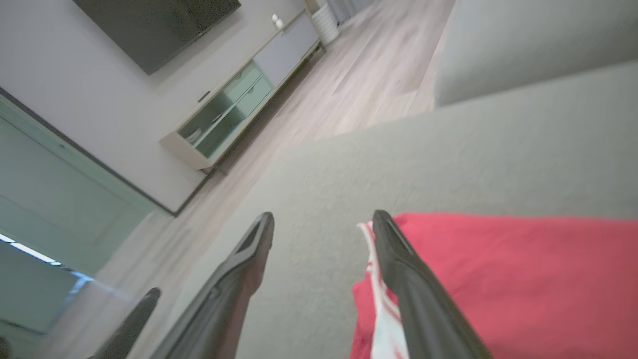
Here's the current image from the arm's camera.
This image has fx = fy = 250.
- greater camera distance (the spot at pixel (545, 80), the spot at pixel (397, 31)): spot at pixel (397, 31)
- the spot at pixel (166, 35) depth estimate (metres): 1.9
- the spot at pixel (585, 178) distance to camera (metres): 0.2
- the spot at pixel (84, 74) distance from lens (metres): 1.6
